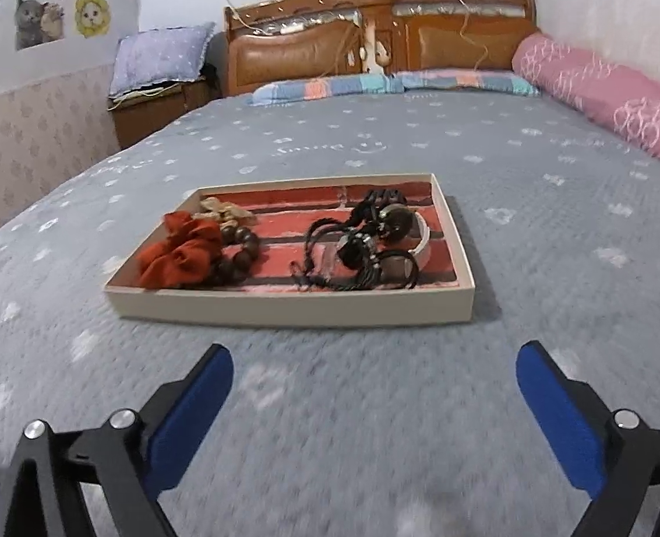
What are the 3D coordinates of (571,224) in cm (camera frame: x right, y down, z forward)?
(27.7, -4.7, 34.5)

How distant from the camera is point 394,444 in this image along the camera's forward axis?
18.7cm

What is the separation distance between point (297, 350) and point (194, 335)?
9.4cm

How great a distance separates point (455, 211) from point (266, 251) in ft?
0.744

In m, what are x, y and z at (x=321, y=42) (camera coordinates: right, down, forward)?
(-0.075, -1.194, 1.640)

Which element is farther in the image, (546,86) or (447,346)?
(546,86)

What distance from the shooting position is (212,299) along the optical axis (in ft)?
0.903

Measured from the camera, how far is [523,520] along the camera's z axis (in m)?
0.126

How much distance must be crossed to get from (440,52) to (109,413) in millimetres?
1935

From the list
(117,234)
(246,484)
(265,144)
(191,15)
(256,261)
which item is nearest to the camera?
(246,484)

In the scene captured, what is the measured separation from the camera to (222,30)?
5.854ft

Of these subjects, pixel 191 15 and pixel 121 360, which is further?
pixel 191 15

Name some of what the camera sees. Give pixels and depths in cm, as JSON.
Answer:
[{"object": "orange scrunchie", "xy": [180, 258], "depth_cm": 29.6}, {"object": "wooden headboard", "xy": [378, 33], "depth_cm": 158.5}, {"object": "shallow cream tray", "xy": [290, 310], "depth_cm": 27.0}]

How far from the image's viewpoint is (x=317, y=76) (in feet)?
5.610

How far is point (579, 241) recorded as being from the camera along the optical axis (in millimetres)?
316

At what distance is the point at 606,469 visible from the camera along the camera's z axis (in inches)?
1.99

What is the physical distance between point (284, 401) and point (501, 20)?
208.0 cm

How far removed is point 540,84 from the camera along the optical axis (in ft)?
3.917
